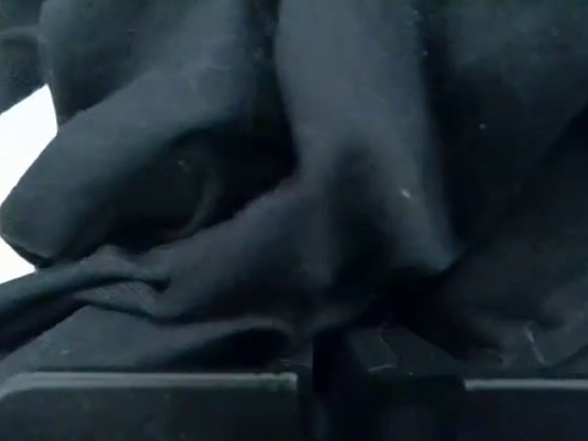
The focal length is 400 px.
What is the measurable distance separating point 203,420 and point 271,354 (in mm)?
28

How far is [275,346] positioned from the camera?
0.212 feet

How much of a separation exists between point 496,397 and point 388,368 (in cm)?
2.4

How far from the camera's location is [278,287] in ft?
0.26

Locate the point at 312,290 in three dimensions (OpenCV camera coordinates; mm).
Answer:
(4, 14, 80)

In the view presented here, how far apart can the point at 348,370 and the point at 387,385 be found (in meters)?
0.02

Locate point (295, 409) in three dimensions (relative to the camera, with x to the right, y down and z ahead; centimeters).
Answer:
(0.0, 1.7, 3.5)

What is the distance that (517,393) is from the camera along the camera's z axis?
0.117 feet

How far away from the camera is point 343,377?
73 mm

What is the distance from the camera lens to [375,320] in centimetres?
7.5

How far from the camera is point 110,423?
3.5cm

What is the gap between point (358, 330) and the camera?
0.233 ft

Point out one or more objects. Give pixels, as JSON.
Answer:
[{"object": "black cloth", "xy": [248, 208]}]

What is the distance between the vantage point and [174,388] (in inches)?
1.33
